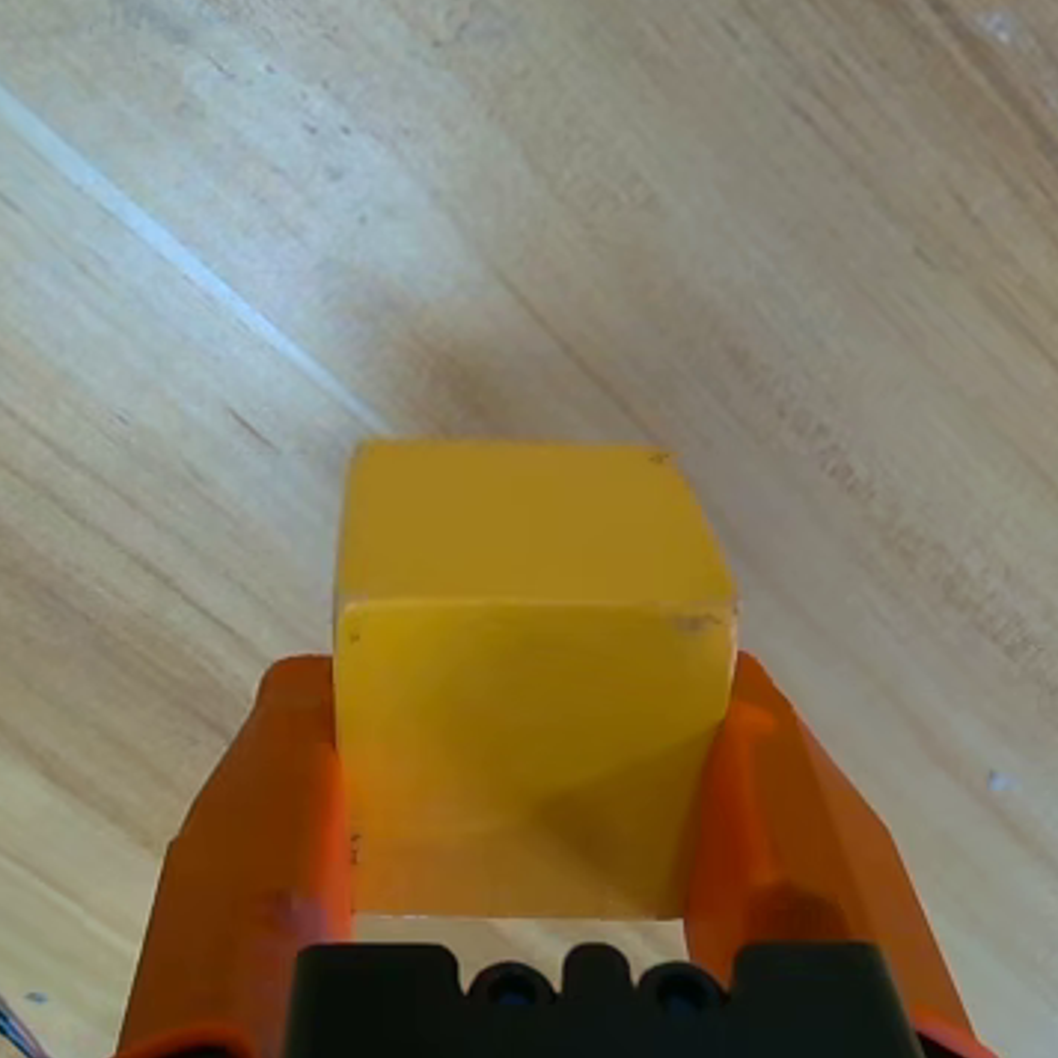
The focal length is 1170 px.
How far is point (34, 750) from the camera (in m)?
0.21
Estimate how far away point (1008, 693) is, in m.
0.20
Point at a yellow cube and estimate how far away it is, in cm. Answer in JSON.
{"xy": [533, 652], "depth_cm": 11.7}
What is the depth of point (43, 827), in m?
0.22
